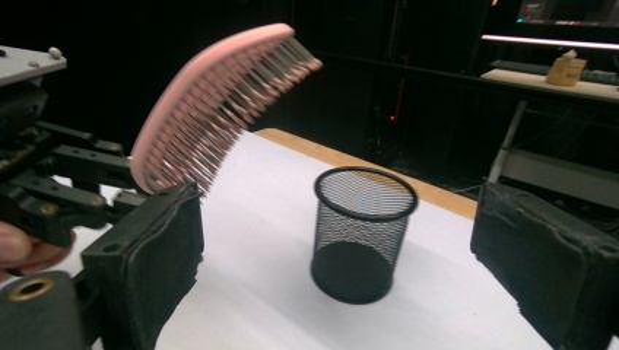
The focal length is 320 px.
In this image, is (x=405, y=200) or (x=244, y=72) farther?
(x=405, y=200)

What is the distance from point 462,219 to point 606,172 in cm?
139.2

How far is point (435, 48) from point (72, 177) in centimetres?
194.3

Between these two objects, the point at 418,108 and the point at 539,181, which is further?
the point at 418,108

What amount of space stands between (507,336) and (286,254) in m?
0.213

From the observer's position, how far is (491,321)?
28.1cm

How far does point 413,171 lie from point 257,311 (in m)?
1.793

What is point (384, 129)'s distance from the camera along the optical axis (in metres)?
2.026

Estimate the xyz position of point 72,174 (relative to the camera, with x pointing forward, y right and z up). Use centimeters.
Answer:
(20.9, -15.7, 0.0)

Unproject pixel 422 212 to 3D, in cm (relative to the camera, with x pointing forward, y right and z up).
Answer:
(43.5, 15.6, -5.1)

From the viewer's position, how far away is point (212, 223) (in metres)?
0.377

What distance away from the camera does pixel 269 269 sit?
0.320m

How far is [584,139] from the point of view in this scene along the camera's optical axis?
1.375 meters

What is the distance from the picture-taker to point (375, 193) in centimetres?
30.6

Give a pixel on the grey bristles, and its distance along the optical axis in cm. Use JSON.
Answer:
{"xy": [241, 102], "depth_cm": 15.6}

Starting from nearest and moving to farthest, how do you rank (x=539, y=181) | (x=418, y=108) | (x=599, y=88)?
(x=599, y=88) → (x=539, y=181) → (x=418, y=108)

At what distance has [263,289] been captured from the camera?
0.296 m

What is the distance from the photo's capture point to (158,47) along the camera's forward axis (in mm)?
1131
